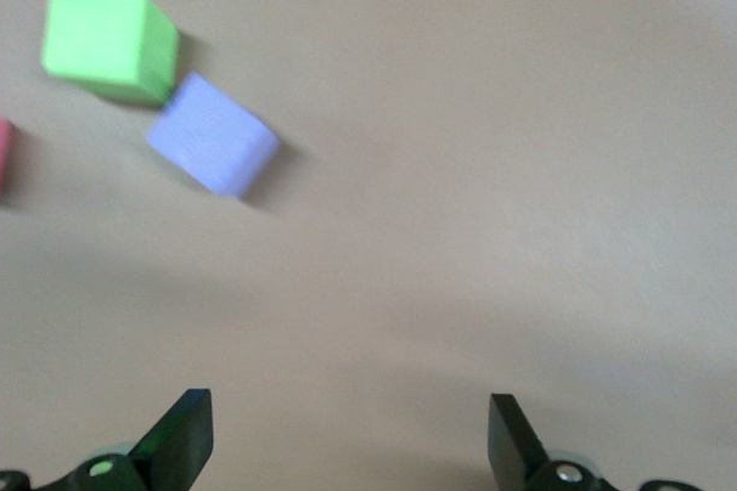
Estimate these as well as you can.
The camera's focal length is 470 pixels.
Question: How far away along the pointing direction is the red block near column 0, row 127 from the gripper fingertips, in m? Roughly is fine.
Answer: 0.21

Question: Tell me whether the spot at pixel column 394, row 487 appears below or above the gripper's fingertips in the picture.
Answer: below

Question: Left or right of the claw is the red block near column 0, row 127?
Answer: left

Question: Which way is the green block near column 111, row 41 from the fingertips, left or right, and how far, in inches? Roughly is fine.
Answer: left by 7

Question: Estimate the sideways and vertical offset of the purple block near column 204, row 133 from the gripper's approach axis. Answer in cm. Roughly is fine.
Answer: left by 11, then up by 12

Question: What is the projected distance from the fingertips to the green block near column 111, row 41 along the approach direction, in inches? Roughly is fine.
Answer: 6

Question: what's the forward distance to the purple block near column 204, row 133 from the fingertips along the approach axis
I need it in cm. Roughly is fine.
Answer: 16

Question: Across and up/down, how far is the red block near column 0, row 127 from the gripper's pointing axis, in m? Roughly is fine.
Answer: left by 0.28, then up by 0.13

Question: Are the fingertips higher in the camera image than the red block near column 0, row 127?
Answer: no

